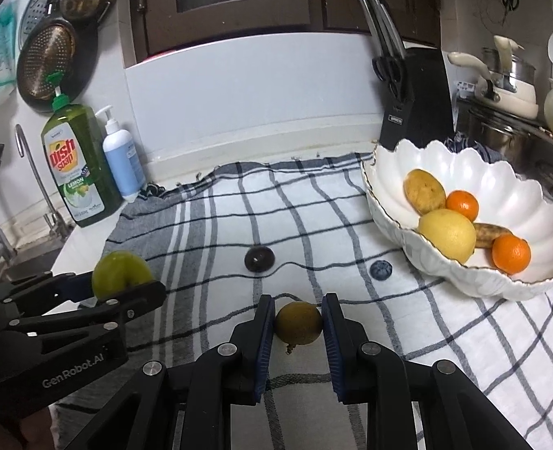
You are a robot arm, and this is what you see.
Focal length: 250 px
| farthest of the point at 373,117 and the white scalloped bowl seen at 436,259 | point at 373,117 |
| distance camera to the blueberry seen at 381,270 (centimeters) | 21.5 |
| the small brownish-yellow fruit seen at 299,324 camera distance (centimeters) | 10.6 |
| distance between the dark plum seen at 259,259 and the blueberry seen at 381,270 (centimeters) | 11.6 |
| the dark plum seen at 259,259 depth (from camera) (centimeters) | 24.0 |
| the lemon seen at 449,234 z distance from camera (centimeters) | 18.1 |
